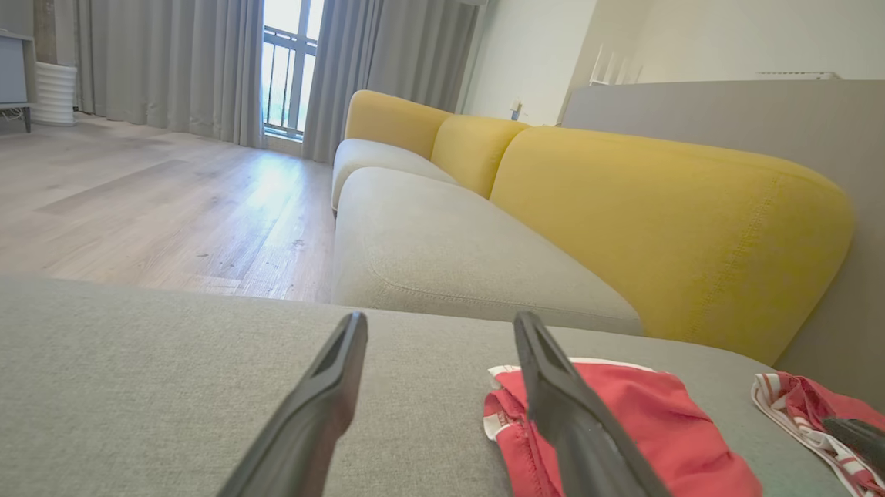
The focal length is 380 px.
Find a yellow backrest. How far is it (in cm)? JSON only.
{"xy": [710, 228], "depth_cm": 67.5}
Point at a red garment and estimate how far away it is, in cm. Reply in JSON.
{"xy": [706, 476], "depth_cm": 21.7}
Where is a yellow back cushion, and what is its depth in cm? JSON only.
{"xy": [473, 137], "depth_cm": 190.5}
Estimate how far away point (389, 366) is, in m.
0.29
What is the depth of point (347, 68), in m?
3.14
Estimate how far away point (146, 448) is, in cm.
18.1
